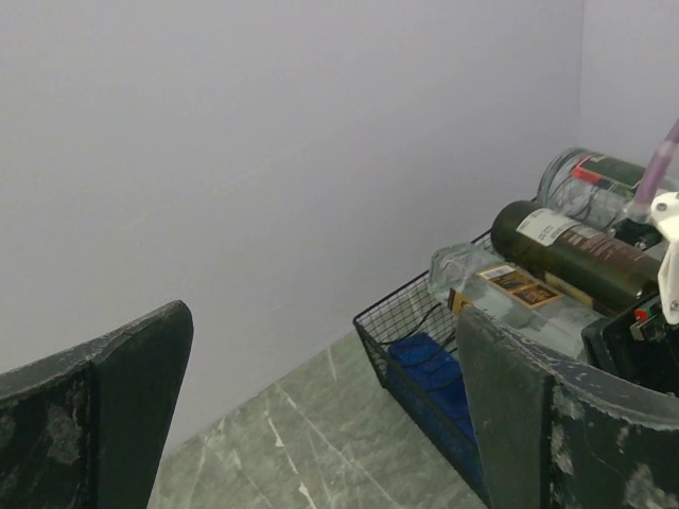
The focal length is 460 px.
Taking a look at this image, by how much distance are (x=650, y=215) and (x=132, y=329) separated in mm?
282

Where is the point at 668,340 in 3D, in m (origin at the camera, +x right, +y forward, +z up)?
(0.193, 0.264, -0.051)

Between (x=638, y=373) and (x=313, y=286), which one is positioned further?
(x=313, y=286)

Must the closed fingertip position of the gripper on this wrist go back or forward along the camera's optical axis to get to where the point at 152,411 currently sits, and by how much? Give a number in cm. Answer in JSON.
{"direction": "back", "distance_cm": 3.2}

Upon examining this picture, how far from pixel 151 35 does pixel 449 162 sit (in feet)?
1.33

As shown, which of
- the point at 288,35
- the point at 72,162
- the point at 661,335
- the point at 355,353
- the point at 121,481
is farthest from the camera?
the point at 355,353

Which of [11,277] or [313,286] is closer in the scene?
[11,277]

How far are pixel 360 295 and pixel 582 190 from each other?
0.32m

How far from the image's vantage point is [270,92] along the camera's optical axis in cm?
48.0

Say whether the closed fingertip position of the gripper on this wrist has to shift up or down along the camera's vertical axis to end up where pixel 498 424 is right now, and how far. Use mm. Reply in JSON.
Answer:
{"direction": "down", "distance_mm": 23}

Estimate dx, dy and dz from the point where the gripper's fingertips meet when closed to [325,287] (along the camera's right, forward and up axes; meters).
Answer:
(-0.014, 0.489, -0.028)

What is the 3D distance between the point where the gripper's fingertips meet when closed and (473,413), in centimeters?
5.5

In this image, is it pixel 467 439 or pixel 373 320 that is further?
pixel 373 320

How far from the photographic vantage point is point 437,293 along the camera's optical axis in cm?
52.0

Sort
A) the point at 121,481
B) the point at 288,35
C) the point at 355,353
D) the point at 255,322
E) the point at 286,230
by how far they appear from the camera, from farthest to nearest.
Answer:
the point at 355,353 > the point at 255,322 > the point at 286,230 > the point at 288,35 > the point at 121,481

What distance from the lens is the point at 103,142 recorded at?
1.402 ft

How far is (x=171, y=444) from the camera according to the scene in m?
0.63

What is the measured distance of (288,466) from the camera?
0.56 metres

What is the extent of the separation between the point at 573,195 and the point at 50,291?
1.861 feet

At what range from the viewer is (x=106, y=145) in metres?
0.43

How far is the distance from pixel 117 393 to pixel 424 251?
630 millimetres

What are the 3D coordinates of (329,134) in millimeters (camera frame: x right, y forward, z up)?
(-12, 535, 140)

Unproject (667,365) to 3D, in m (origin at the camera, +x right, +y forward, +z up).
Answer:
(0.194, 0.266, -0.065)

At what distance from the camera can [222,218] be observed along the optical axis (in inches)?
20.44

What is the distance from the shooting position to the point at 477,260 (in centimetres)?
49.3

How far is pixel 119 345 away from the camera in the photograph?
0.10 metres

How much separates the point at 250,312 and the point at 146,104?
28.0 cm
